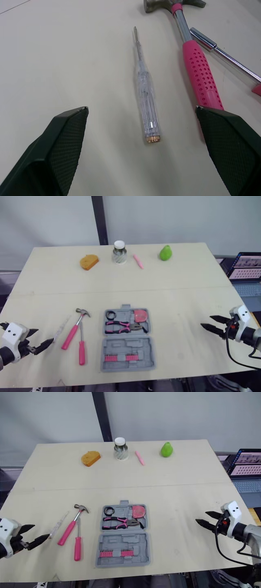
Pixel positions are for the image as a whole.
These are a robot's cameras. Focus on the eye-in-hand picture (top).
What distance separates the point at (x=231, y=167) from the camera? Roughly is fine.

Seen from the camera, the point at (x=231, y=167) lies at a depth of 7 centimeters.

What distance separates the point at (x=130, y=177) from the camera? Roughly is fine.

Seen from the camera, the point at (x=130, y=177) lies at a depth of 13 centimeters.

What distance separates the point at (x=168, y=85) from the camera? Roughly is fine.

Seen from the camera, the point at (x=168, y=85) lies at a depth of 16 centimeters.

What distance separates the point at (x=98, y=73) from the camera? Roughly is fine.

Seen from the camera, the point at (x=98, y=73) lies at a depth of 17 centimeters.

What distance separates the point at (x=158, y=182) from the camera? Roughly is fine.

Seen from the camera, the point at (x=158, y=182) lies at a depth of 13 centimeters.

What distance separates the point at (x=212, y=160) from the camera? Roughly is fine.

Seen from the camera, the point at (x=212, y=160) lies at a depth of 8 centimeters.

